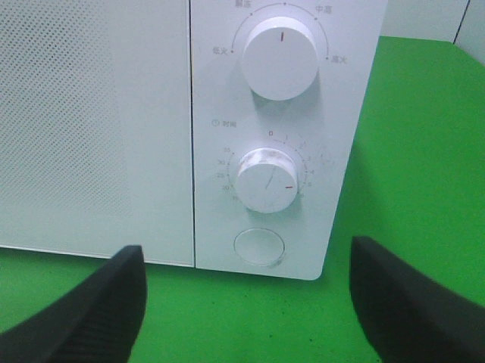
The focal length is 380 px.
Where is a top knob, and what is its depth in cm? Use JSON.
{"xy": [280, 57], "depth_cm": 17.9}
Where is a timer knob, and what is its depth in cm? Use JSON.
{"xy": [264, 178], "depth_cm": 21.6}
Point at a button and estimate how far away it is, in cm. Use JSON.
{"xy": [260, 246], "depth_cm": 26.7}
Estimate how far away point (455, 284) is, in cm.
30.8
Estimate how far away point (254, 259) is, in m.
0.274
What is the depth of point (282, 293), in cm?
29.1
